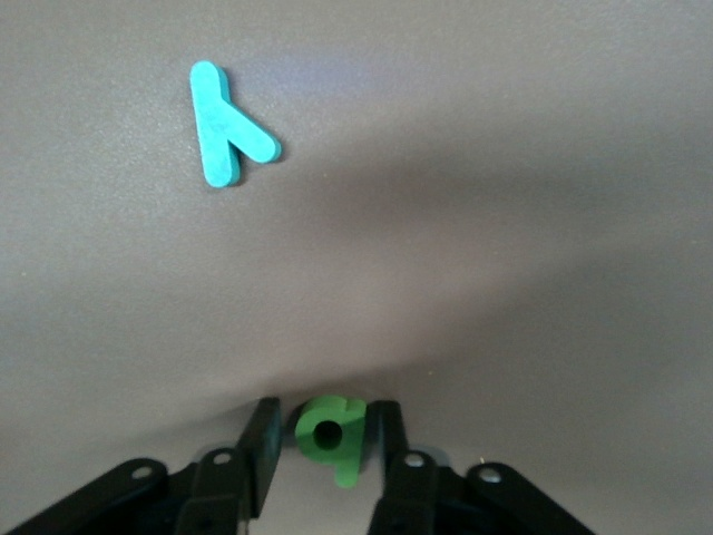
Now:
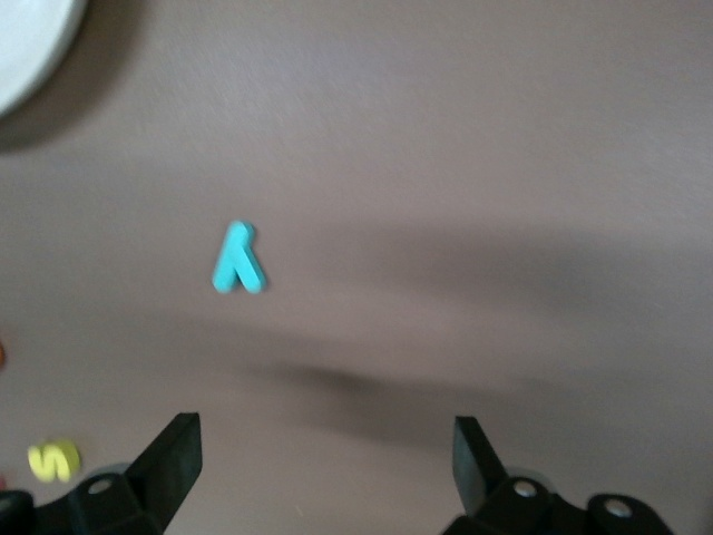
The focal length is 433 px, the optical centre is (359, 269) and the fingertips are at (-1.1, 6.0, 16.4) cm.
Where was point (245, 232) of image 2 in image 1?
[216, 77]
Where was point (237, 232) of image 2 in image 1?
[206, 80]
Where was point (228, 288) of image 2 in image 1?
[230, 174]
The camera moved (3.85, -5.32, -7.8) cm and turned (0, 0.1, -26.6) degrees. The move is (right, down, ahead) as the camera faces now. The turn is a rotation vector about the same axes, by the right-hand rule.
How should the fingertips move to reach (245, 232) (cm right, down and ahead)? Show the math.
Same point in image 1: (216, 77)
Lens distortion: small
With the camera's turn undone = (216, 77) rotated by (0, -0.1, 26.6) degrees = (316, 33)
Parallax in y = 33 - 232 = -199 px
Pixels from centre = 33 - 269 = -236 px
Depth = (focal length * move down - pixels from centre * move ahead) / parallax = (433 * (-5.32) - (-236) * (-7.8)) / (-199) = (-2303.56 - 1840.8) / (-199) = -4144.36 / (-199) = 20.8 cm
Right of the camera = (x - centre x) * depth / focal length = (245 - 359) * 20.8 / 433 = -5.5 cm
Down from the camera = (y - centre y) * depth / focal length = (232 - 269) * 20.8 / 433 = -1.8 cm
Offset = (right, down, depth) - fingertips = (-5.5, -1.8, 20.8) - (-1.1, 6.0, 16.4) = (-4.4, -7.8, 4.4) cm
Would the fingertips close on that exact spot? no
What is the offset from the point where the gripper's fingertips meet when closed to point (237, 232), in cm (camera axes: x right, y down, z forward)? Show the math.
Same point in image 1: (206, 80)
Lens distortion: small
With the camera's turn undone = (206, 80) rotated by (0, -0.1, 26.6) degrees = (306, 31)
Parallax in y = 31 - 232 = -201 px
Pixels from centre = 31 - 269 = -238 px
Depth = (focal length * move down - pixels from centre * move ahead) / parallax = (433 * (-5.32) - (-238) * (-7.8)) / (-201) = (-2303.56 - 1856.4) / (-201) = -4159.96 / (-201) = 20.7 cm
Right of the camera = (x - centre x) * depth / focal length = (237 - 359) * 20.7 / 433 = -5.8 cm
Down from the camera = (y - centre y) * depth / focal length = (232 - 269) * 20.7 / 433 = -1.8 cm
Offset = (right, down, depth) - fingertips = (-5.8, -1.8, 20.7) - (-1.1, 6.0, 16.4) = (-4.7, -7.8, 4.3) cm
Would the fingertips close on that exact spot? no
